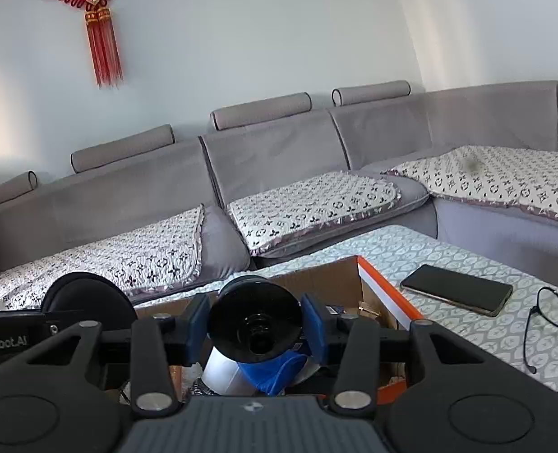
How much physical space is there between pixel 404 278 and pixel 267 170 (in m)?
1.067

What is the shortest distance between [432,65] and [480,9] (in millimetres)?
453

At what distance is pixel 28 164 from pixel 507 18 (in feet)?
7.027

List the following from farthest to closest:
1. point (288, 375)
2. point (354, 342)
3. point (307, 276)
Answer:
point (307, 276), point (288, 375), point (354, 342)

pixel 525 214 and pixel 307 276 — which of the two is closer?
pixel 307 276

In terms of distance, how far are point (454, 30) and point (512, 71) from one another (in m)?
0.377

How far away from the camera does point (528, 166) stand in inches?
30.85

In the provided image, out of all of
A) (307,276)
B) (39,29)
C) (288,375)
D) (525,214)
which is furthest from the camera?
(39,29)

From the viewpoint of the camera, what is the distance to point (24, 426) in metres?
0.038

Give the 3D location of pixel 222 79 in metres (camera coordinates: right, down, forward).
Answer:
(-0.236, -0.630, 1.330)

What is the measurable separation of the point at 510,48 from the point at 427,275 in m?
1.326

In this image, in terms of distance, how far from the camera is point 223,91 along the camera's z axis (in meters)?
1.343

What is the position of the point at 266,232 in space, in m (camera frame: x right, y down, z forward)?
(-0.030, 0.015, 0.843)

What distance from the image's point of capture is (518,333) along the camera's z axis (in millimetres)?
225

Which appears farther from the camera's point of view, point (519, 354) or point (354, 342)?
point (519, 354)

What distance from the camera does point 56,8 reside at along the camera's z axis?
1026 millimetres

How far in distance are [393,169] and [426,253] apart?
0.799 m

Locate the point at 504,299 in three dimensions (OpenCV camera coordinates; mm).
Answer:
(219, 70, 268)

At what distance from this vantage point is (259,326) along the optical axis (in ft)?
0.358

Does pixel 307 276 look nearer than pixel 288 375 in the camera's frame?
No

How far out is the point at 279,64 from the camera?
4.553 ft

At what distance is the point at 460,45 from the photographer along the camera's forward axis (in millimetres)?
1279

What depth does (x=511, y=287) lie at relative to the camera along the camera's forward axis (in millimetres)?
280
